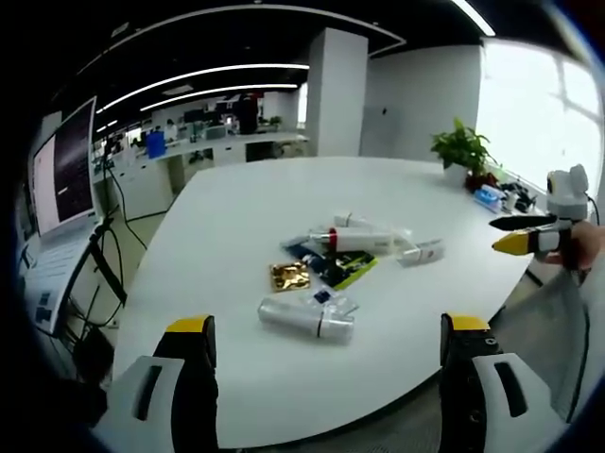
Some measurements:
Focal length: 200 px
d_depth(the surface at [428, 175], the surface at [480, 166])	26.8 centimeters
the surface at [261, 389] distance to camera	16.3 centimeters
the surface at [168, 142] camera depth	359.6 centimeters
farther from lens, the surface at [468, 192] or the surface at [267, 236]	the surface at [468, 192]
